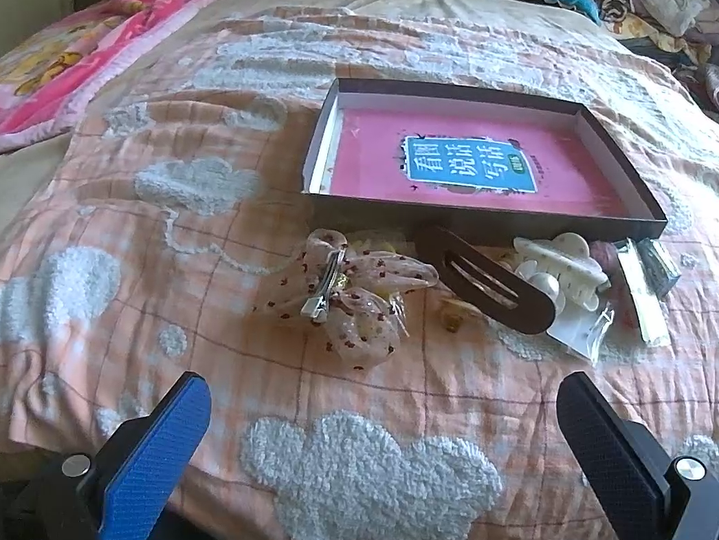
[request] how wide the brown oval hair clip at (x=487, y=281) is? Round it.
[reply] 3 cm.
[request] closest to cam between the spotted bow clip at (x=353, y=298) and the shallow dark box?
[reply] The spotted bow clip.
